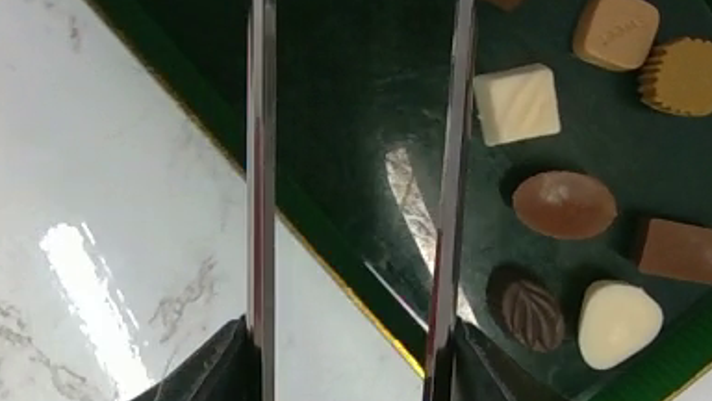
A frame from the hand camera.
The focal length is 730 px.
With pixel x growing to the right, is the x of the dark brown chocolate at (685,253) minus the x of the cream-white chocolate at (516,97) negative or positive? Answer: positive
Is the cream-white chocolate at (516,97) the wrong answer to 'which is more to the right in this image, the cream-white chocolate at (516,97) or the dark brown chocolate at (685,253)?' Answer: yes
